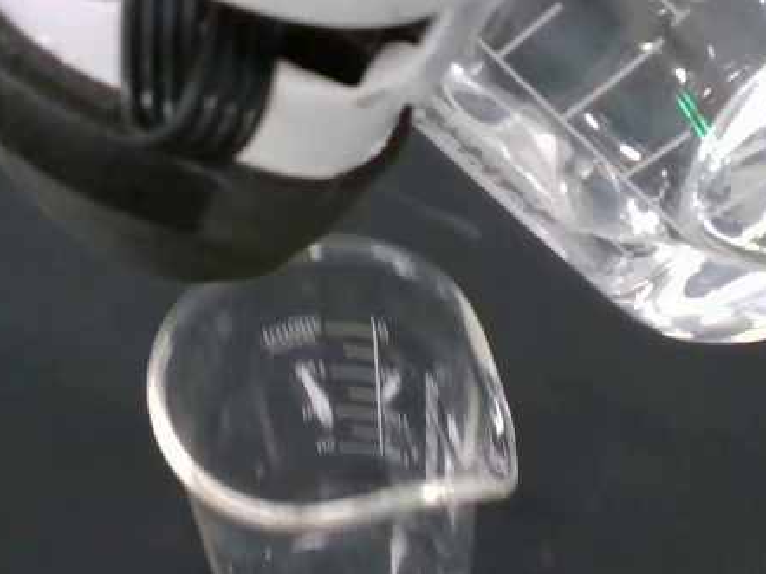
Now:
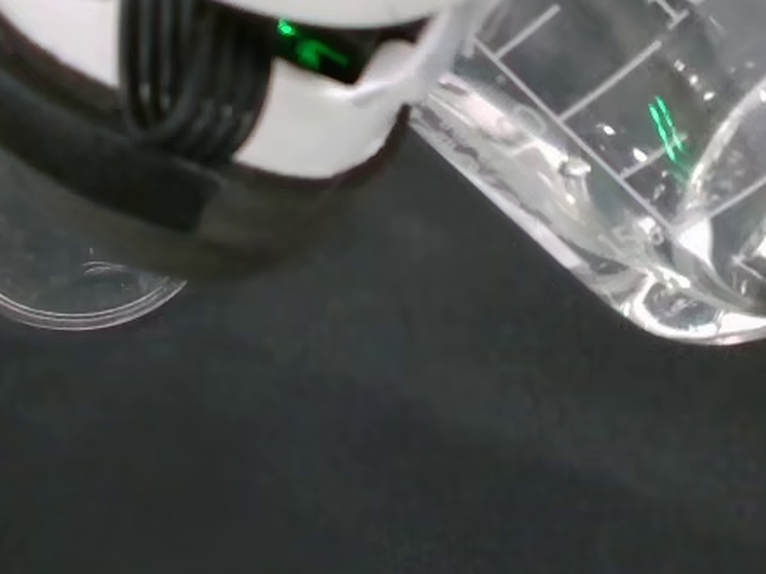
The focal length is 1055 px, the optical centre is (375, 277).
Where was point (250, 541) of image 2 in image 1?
out of view
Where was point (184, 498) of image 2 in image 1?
out of view
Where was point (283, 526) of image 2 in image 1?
out of view
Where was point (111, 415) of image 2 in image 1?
out of view
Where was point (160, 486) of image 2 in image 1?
out of view
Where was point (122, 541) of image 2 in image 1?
out of view
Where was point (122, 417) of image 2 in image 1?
out of view
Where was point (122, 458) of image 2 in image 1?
out of view
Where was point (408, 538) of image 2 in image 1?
out of view
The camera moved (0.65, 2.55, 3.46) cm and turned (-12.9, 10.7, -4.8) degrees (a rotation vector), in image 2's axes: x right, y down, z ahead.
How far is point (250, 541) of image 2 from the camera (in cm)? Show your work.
In image 1: out of view, so can't triangulate
Depth by eye: about 22.7 cm
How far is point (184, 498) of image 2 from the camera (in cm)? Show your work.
In image 1: out of view, so can't triangulate
Depth by eye: about 22.9 cm
